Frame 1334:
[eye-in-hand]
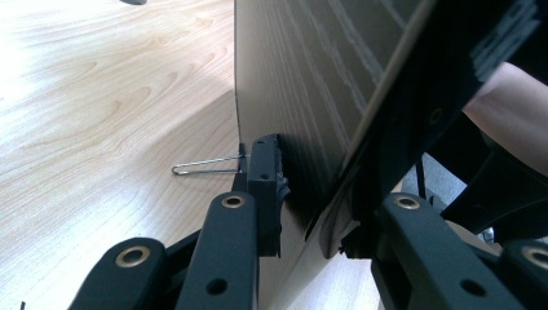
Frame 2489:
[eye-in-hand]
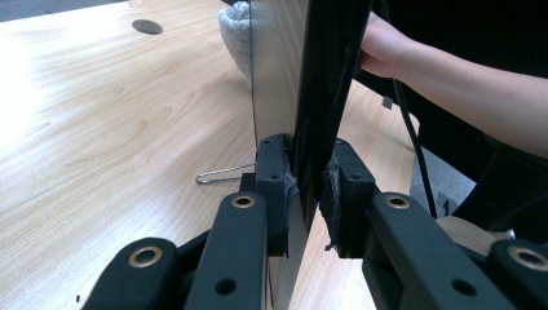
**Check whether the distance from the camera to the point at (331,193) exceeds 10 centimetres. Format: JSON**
{"result": false}

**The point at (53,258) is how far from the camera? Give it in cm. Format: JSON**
{"result_cm": 22.1}

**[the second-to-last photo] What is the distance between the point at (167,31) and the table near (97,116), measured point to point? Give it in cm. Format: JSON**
{"result_cm": 19.7}

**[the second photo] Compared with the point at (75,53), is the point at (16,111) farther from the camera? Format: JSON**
{"result": false}

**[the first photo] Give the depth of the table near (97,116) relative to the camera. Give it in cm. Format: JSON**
{"result_cm": 28.6}

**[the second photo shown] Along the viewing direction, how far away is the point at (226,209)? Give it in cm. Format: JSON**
{"result_cm": 7.1}

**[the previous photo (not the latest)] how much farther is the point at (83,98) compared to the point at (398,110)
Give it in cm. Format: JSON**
{"result_cm": 24.0}

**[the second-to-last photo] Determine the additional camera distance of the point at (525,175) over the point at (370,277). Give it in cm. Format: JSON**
{"result_cm": 7.1}

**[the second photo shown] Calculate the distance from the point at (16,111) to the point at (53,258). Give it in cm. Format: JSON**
{"result_cm": 17.5}

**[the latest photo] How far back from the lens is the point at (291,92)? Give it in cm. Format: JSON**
{"result_cm": 9.1}

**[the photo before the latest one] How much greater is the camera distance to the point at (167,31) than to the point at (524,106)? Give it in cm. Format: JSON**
{"result_cm": 10.2}

